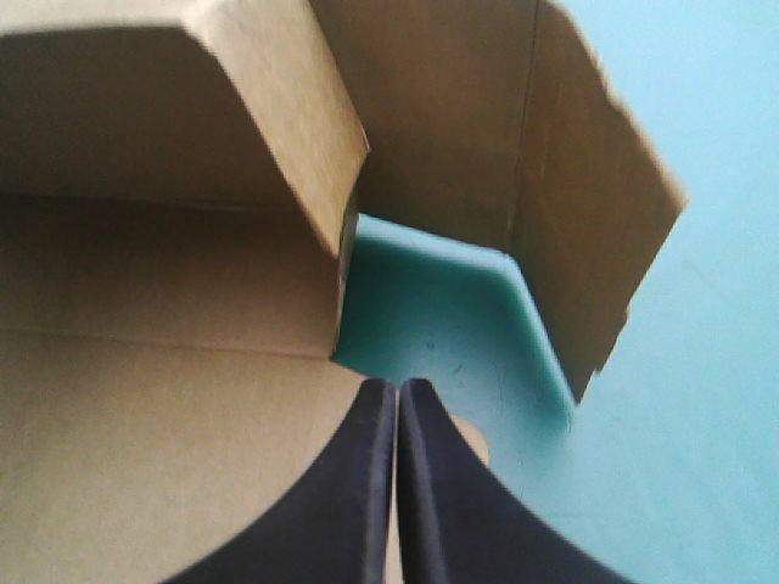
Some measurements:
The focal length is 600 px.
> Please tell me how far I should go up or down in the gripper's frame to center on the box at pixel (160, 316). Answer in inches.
down: 3.7in
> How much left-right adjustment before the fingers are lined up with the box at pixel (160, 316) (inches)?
left: 5.7in
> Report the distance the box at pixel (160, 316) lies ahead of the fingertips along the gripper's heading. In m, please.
0.241m
